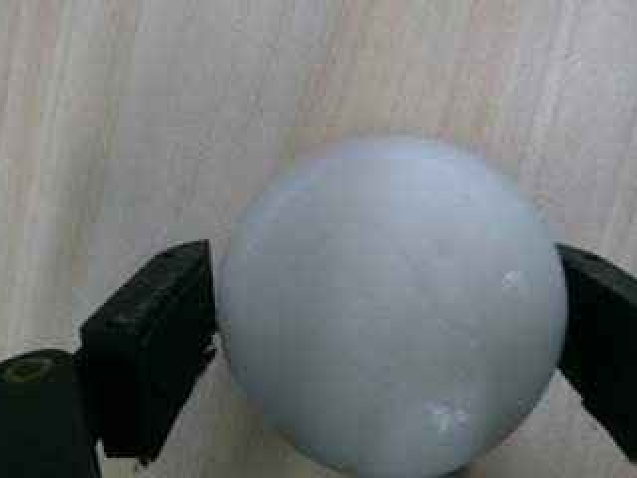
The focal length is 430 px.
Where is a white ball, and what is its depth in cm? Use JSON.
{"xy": [391, 291], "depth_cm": 6.8}
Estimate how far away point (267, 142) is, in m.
0.111
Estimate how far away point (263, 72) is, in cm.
11.0
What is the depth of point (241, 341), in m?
0.072
